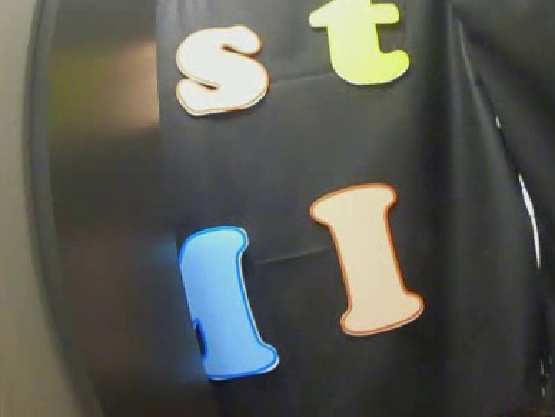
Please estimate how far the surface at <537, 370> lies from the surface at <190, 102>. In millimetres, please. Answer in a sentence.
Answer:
The straight-line distance between the surface at <537, 370> and the surface at <190, 102> is 908 millimeters.
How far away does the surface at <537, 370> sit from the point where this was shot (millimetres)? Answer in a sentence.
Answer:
The depth of the surface at <537, 370> is 738 millimeters.
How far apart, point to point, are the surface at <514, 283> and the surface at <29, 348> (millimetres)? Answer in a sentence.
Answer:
The distance from the surface at <514, 283> to the surface at <29, 348> is 817 millimeters.
